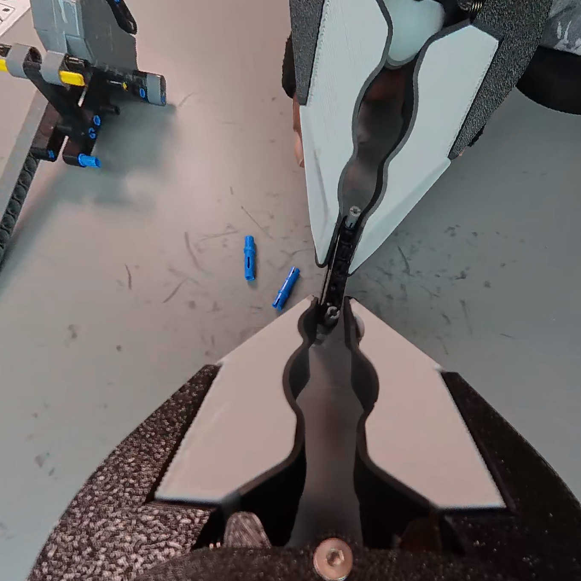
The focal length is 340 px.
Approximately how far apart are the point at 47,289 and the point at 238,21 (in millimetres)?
223

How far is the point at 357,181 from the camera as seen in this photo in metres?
0.209

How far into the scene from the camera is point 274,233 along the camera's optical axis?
0.640 ft

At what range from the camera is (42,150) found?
200 mm

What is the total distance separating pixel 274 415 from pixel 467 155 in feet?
0.694

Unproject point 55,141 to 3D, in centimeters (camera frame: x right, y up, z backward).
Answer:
(-11.7, 7.2, -20.5)

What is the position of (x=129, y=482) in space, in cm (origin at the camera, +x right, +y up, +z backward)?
(-3.0, -3.8, -6.6)

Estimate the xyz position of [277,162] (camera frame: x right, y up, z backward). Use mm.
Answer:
(-5, 72, -217)

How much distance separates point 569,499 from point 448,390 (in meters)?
0.033

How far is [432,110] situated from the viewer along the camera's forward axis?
0.454 feet

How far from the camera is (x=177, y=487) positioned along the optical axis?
6.4cm

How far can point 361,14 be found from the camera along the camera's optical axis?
136 millimetres

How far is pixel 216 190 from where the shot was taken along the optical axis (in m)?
0.210

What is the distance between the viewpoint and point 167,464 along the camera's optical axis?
0.069 m

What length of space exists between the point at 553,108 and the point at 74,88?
28.8cm

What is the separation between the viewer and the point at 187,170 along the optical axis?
0.710 feet
